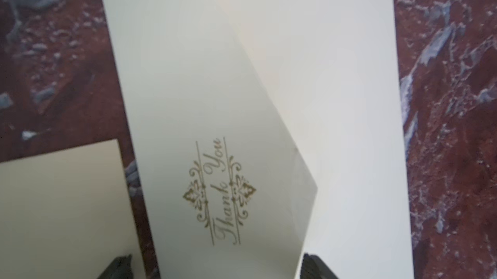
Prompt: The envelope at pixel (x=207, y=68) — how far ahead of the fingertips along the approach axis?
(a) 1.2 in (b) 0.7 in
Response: a

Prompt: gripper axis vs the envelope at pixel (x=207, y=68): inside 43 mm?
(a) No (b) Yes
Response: a

